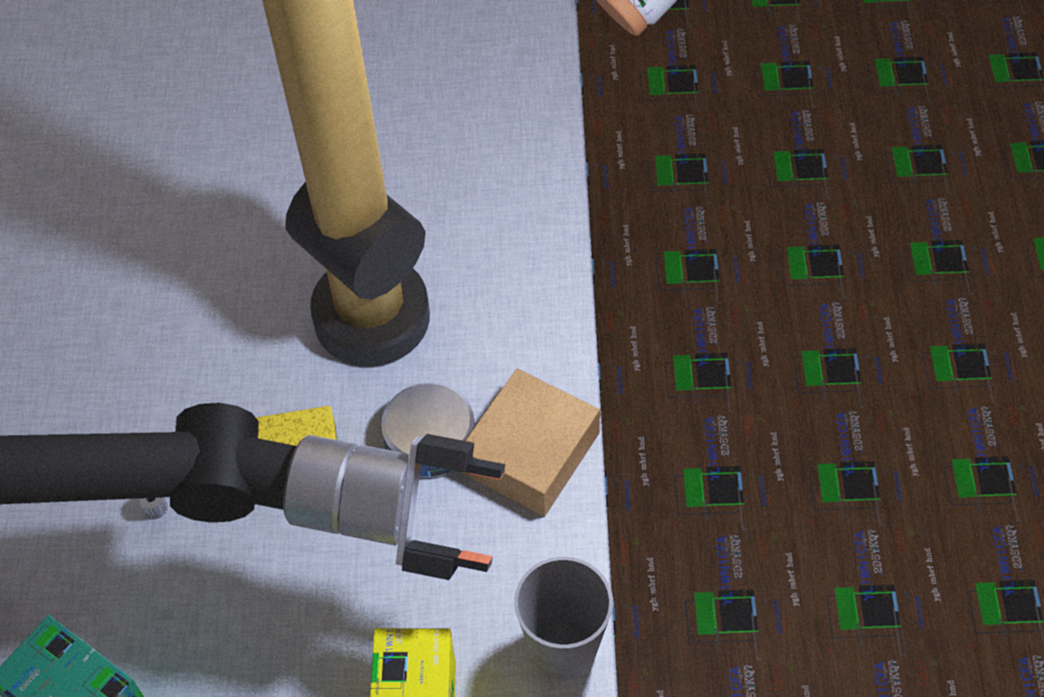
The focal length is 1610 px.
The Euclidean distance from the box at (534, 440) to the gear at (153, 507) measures 35 cm.
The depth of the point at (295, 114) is 127 cm.
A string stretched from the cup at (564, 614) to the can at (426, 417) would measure 22 cm.
